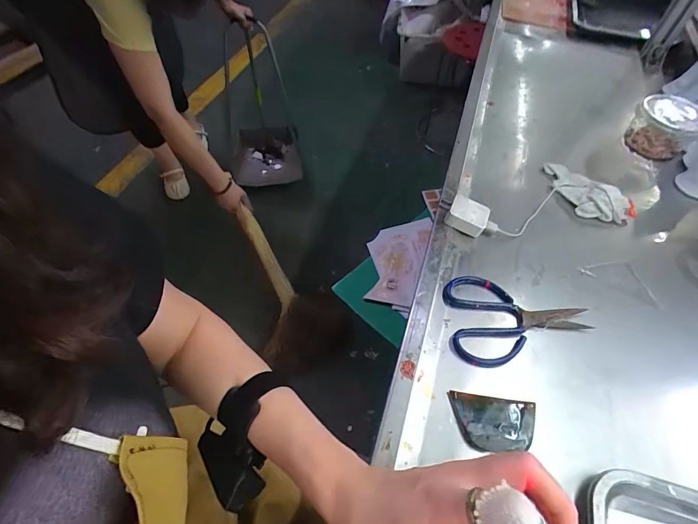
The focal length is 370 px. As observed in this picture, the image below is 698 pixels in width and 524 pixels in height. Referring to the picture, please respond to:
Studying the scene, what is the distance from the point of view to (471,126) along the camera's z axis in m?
0.704

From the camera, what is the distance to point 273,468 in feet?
1.536

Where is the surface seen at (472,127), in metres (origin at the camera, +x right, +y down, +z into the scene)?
(0.233, -0.255, 0.696)

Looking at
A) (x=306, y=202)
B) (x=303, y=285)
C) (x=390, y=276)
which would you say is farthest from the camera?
(x=306, y=202)

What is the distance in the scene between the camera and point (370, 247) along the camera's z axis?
82.4 cm

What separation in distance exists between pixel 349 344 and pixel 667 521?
0.865 meters

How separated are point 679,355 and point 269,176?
1.433 metres

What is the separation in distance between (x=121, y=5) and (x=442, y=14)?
189.5 cm

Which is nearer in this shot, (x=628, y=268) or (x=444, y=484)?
(x=444, y=484)

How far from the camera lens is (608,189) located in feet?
1.925

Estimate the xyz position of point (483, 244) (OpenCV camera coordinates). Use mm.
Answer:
(197, -26, 538)

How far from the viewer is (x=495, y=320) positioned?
1.499ft

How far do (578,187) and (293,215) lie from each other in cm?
108.5

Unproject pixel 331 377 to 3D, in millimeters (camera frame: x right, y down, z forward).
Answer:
(-57, 367, 1166)

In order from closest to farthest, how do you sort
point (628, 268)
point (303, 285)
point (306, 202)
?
point (628, 268), point (303, 285), point (306, 202)

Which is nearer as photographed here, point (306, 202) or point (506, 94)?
point (506, 94)

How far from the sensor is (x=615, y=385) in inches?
16.76

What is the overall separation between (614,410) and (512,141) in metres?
0.827

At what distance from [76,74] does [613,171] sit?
1428 mm

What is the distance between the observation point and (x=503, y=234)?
54.0 centimetres

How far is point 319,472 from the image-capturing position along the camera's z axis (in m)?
0.257

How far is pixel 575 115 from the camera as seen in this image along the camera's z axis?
1046 millimetres

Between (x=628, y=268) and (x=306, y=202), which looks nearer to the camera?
(x=628, y=268)
